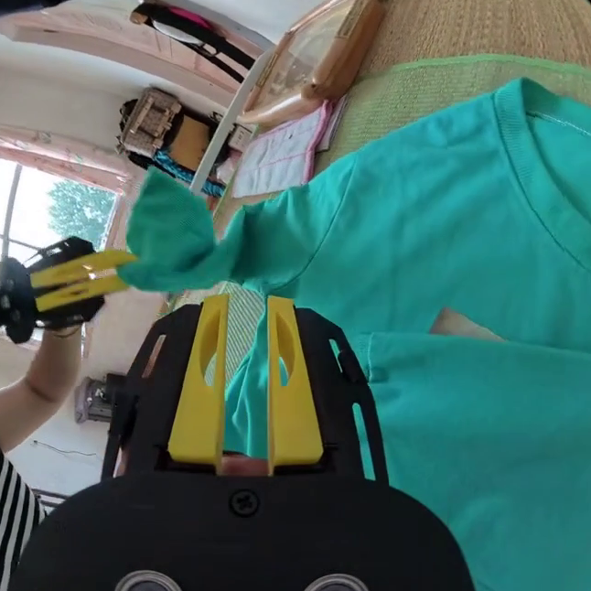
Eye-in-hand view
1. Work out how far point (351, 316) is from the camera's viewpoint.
It's 10.5in away.
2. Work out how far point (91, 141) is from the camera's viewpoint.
It's 81.7in away.
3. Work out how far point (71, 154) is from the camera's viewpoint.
It's 77.5in away.
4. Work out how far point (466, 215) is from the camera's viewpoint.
It's 7.9in away.
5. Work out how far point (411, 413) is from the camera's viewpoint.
It's 7.6in away.
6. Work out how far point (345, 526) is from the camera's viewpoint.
It's 1.6in away.
